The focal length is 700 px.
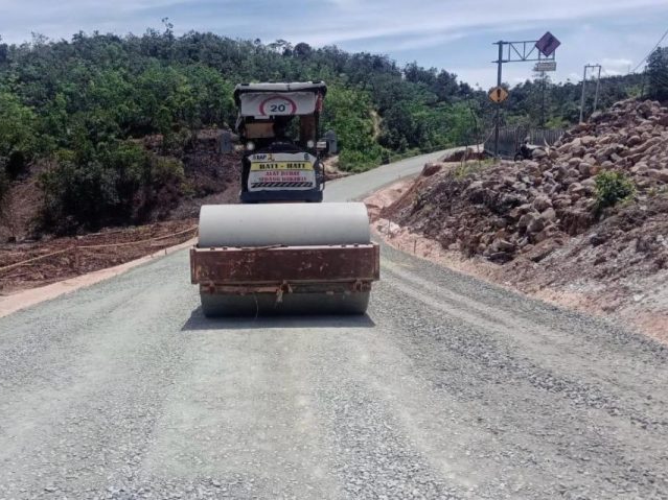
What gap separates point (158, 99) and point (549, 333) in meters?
47.2

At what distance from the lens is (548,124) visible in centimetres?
6652

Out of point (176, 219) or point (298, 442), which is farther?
point (176, 219)

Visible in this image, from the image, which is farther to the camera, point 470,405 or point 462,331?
point 462,331

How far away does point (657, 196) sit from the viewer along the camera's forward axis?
1303 cm

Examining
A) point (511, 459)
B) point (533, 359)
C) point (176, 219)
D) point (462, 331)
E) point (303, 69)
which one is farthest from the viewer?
point (303, 69)

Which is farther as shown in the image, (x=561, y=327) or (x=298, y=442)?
(x=561, y=327)

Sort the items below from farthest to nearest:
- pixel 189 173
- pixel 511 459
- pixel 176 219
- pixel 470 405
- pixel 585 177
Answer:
pixel 189 173 > pixel 176 219 > pixel 585 177 > pixel 470 405 > pixel 511 459

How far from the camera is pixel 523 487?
4.52 meters

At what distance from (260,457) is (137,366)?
2.85 meters

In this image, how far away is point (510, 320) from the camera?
9.55 meters

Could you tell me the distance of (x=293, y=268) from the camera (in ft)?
30.7

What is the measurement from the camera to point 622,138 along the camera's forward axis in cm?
1770

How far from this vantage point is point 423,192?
24.3m

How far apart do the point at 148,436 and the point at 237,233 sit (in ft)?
14.9

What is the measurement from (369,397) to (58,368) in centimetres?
345

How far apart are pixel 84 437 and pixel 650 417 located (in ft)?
15.0

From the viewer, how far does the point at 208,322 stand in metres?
9.58

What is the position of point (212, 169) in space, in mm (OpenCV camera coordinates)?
(-7798, -5178, 44966)

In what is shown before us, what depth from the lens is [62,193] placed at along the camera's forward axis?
37447 mm

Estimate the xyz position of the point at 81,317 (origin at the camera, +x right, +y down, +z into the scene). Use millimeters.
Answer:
(-3849, 1034, 10661)

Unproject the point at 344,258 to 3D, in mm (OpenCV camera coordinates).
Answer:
(141, 112, 9382)

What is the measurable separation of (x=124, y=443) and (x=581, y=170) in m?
13.9
